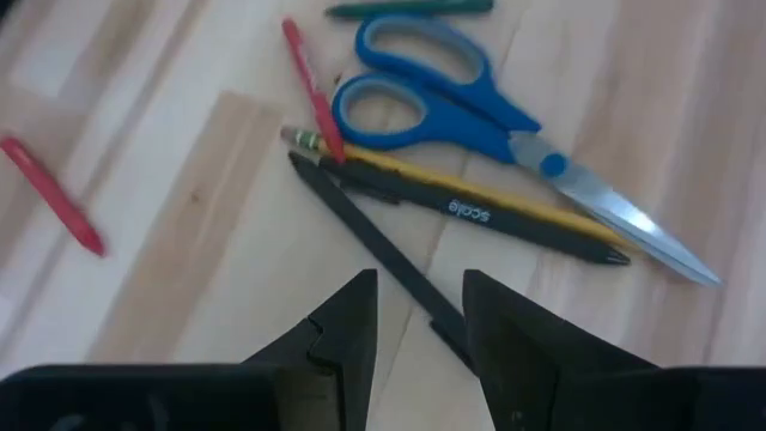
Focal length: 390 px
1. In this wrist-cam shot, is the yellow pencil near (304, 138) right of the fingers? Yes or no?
No.
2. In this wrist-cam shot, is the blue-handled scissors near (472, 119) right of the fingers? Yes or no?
Yes.
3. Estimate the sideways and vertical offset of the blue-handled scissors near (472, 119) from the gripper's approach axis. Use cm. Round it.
3cm right, 4cm up.
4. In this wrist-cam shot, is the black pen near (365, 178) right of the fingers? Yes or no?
No.
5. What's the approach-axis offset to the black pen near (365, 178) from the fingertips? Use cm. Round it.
8cm.
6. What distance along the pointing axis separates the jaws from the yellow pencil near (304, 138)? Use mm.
96mm.
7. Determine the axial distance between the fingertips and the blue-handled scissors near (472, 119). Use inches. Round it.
4in.
